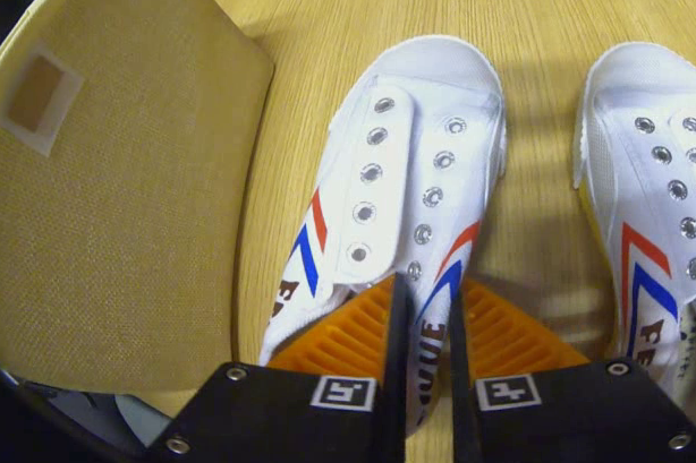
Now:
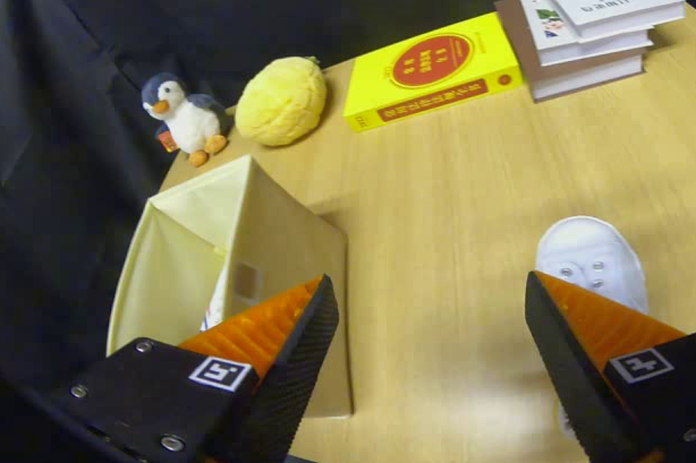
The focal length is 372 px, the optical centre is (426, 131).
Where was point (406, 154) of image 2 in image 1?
out of view
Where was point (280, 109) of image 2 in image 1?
out of view
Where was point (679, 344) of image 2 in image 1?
on the gripper
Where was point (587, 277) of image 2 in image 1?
[670, 132]
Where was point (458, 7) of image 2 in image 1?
out of view
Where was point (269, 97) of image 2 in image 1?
out of view
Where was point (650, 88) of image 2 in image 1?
out of view
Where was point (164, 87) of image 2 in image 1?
out of view
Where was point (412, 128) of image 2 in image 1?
out of view
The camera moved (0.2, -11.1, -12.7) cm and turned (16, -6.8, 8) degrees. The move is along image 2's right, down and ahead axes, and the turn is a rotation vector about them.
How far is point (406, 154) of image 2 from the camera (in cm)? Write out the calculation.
Same point in image 1: out of view, so can't triangulate
Estimated depth ≈ 48.5 cm
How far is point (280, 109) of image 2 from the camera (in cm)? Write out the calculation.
Same point in image 1: out of view, so can't triangulate
Estimated depth ≈ 55.3 cm
